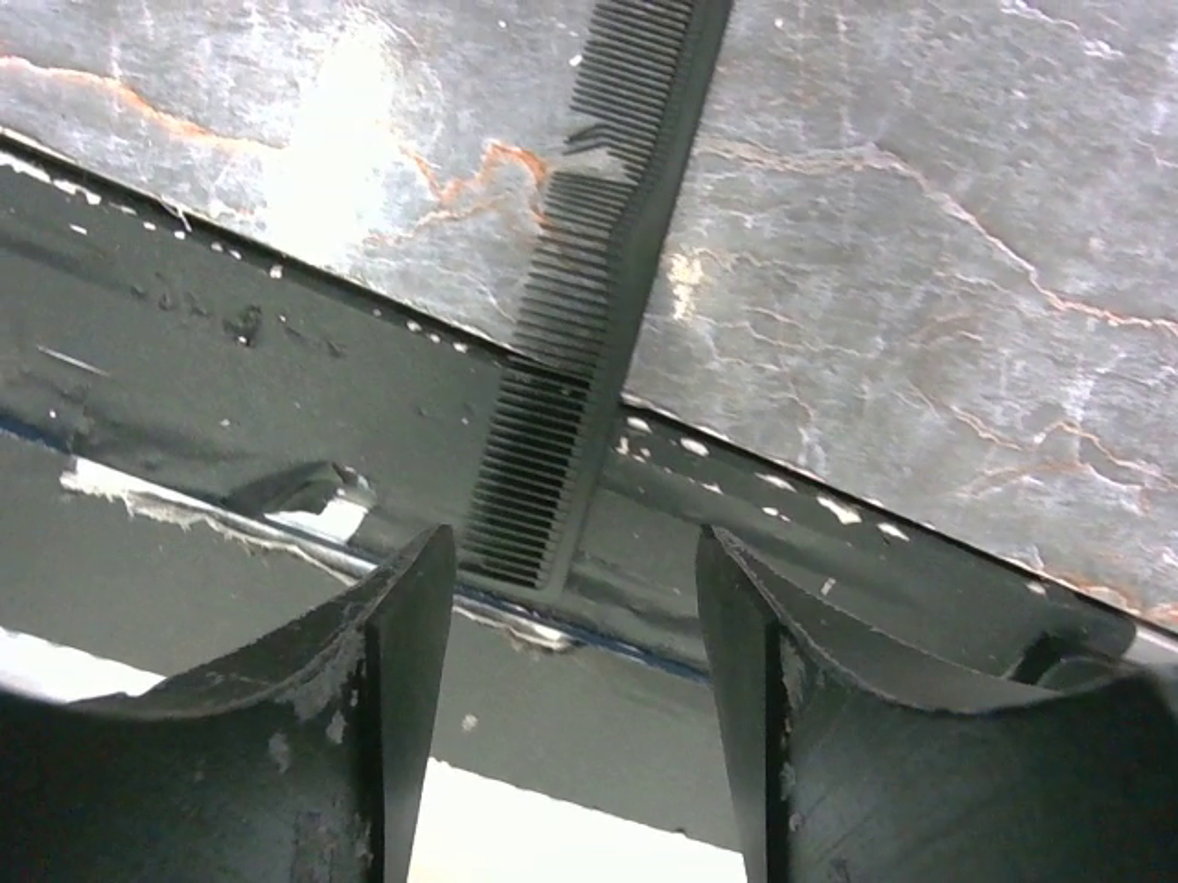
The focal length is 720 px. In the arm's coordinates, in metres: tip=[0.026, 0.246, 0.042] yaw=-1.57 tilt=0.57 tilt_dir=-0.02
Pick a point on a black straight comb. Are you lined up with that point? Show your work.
Black straight comb: pixel (652, 50)
Where the gripper would land: (575, 488)
Error right in the picture ≈ 0.017 m
Error up in the picture ≈ 0.099 m
Picture right, in the arm's axes = (cos(yaw), sin(yaw)) = (cos(-1.57), sin(-1.57)) = (0.001, -1.000)
Picture up, in the arm's axes = (-sin(yaw), cos(yaw)) = (1.000, 0.001)
Move = error right · picture right + error up · picture up = 0.017 · (0.001, -1.000) + 0.099 · (1.000, 0.001) = (0.099, -0.017) m
Target = tip + move = (0.026, 0.246) + (0.099, -0.017) = (0.125, 0.229) m
Length of the move = √(0.099² + (-0.017)²) = 0.100 m
Lined up (within 0.02 m)? 0.100 ≥ 0.02, so no
